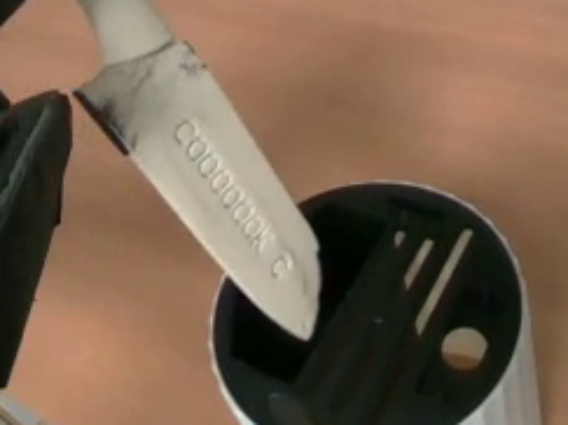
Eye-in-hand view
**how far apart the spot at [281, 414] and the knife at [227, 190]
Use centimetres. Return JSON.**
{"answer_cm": 10.1}

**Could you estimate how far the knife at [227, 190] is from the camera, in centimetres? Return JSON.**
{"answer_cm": 32.0}

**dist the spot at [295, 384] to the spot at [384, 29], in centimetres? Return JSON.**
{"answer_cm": 55.5}

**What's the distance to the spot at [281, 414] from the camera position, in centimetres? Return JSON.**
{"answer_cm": 34.1}

